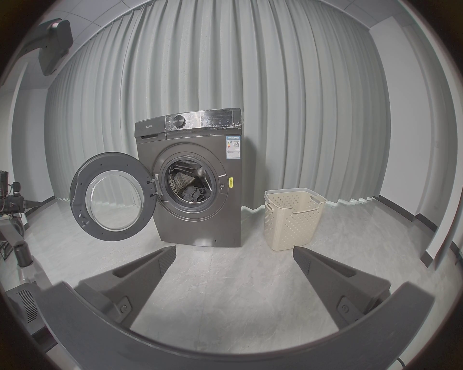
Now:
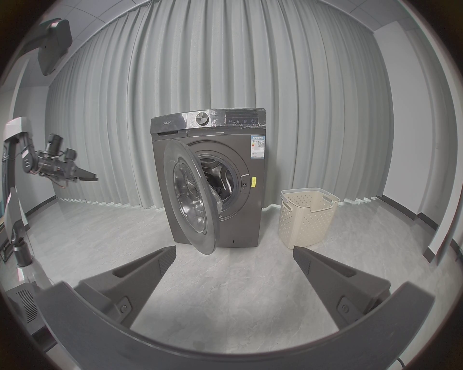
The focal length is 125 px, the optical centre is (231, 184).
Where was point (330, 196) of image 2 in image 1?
[318, 197]
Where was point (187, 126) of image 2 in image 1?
[165, 129]
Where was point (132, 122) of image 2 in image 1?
[124, 125]
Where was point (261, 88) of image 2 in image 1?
[248, 88]
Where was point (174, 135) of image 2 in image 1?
[155, 138]
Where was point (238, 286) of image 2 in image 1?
[216, 286]
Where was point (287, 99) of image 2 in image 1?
[275, 98]
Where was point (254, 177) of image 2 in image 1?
[231, 177]
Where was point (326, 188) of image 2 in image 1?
[316, 189]
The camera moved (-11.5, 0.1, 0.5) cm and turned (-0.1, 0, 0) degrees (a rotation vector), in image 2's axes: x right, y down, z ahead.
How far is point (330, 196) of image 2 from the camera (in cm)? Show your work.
Same point in image 1: (318, 197)
Lens distortion: too large to triangulate
Depth ~ 75.0 cm
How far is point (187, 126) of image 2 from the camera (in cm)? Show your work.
Same point in image 1: (165, 129)
Lens distortion: too large to triangulate
Depth ~ 54.2 cm
